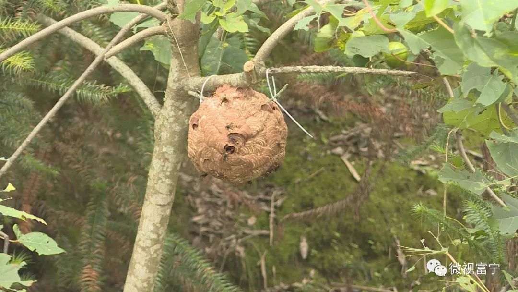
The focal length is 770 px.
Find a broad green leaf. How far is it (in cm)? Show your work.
Location: (476, 119)
Edges: (442, 117), (511, 122)
Span in the image = √((511 - 442)² + (122 - 117)²) = 69 px
Real span ≈ 13.8 cm
Depth = focal length · real span / span in the image = 770 · 13.8 / 69 = 154.0 cm
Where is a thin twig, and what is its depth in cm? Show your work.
Location: (290, 69)
Edges: (182, 84), (431, 78)
Span in the image = √((431 - 182)² + (84 - 78)²) = 249 px
Real span ≈ 51.5 cm
Depth = focal length · real span / span in the image = 770 · 51.5 / 249 = 159.3 cm
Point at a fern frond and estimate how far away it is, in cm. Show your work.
Location: (81, 92)
Edges: (24, 79), (130, 90)
Span in the image = √((130 - 24)² + (90 - 79)²) = 107 px
Real span ≈ 29.7 cm
Depth = focal length · real span / span in the image = 770 · 29.7 / 107 = 213.7 cm
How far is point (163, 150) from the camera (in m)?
1.81
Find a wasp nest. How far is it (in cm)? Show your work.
Location: (237, 135)
Edges: (187, 138), (287, 133)
Span in the image = √((287 - 187)² + (138 - 133)²) = 100 px
Real span ≈ 20.8 cm
Depth = focal length · real span / span in the image = 770 · 20.8 / 100 = 160.2 cm
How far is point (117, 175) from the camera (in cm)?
260.2
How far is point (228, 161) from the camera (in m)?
1.60
